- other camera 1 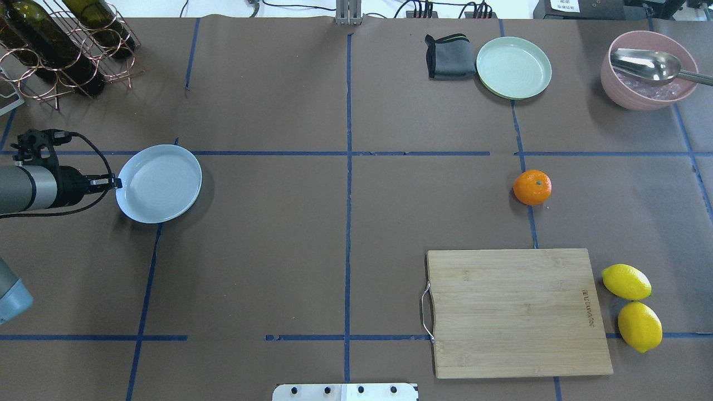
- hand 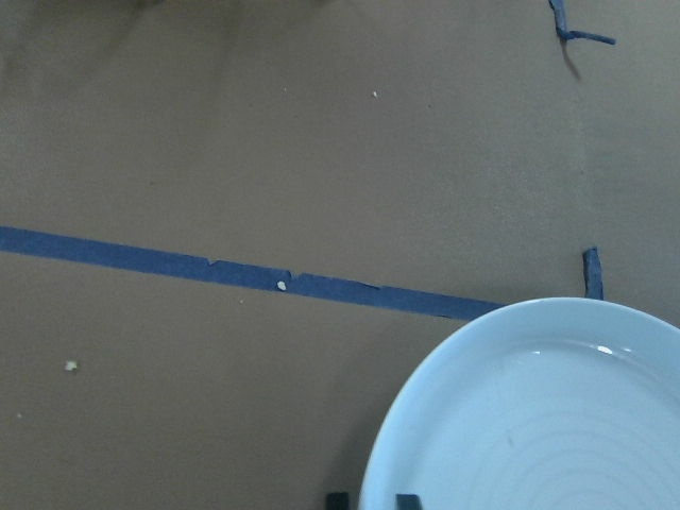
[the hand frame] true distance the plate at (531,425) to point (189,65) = 9 inches
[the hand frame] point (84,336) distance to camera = 7 inches
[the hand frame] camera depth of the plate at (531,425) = 8 inches
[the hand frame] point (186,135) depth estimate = 9 inches
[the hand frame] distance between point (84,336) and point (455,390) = 6 inches
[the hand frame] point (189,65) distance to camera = 10 inches
